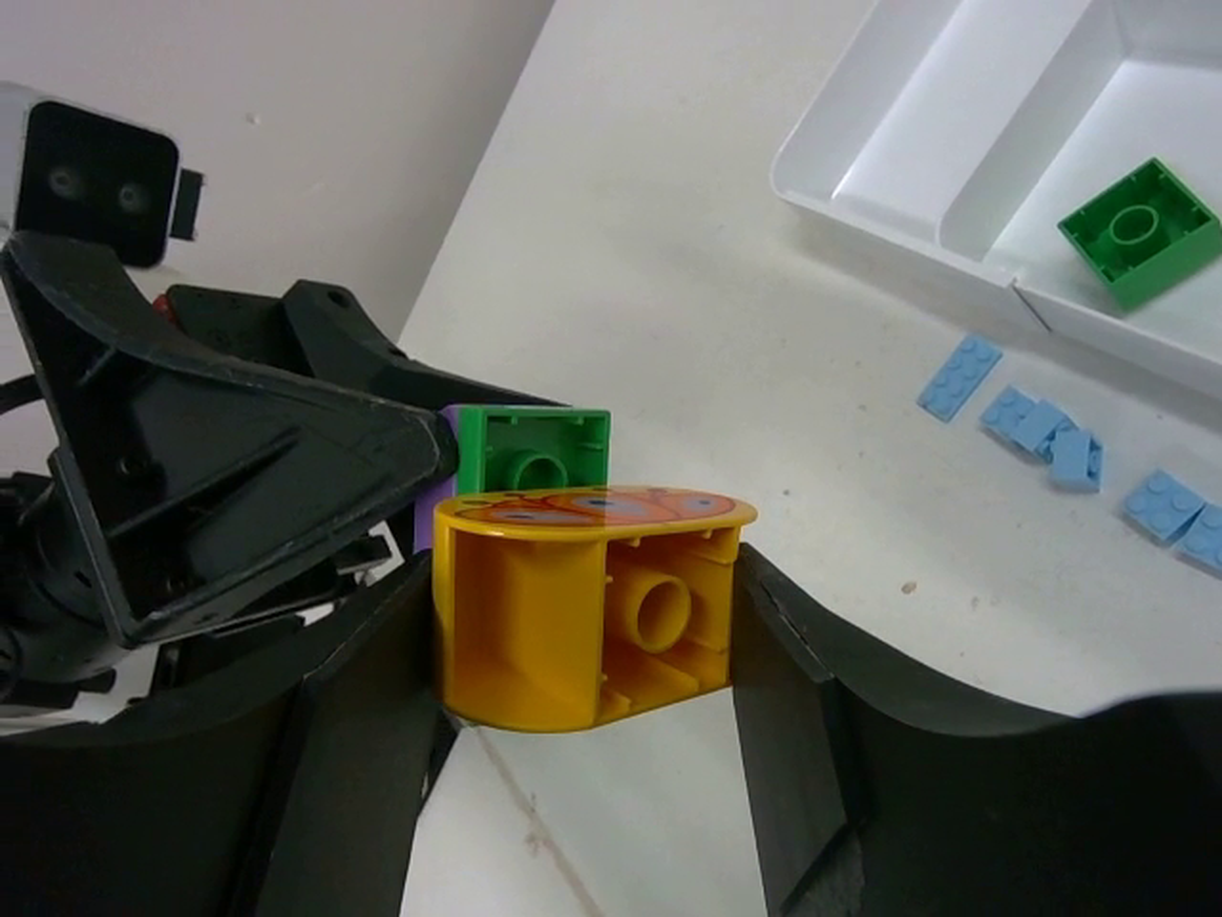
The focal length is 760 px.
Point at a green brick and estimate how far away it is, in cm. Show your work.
Position in the image: (1142, 234)
Opposite edges: (1111, 185), (1180, 282)
Size in pixels = √((1180 − 1111)² + (282 − 185)²) = 119 px
Real size ≈ 3.7 cm
Distance from the camera = focal length × real size ÷ size in pixels = 760 × 3.7 ÷ 119 = 23.6 cm
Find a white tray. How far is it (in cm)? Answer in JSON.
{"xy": [969, 123], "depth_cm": 31.3}
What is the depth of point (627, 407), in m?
0.426
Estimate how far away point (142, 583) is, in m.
0.163
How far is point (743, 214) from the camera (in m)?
0.399
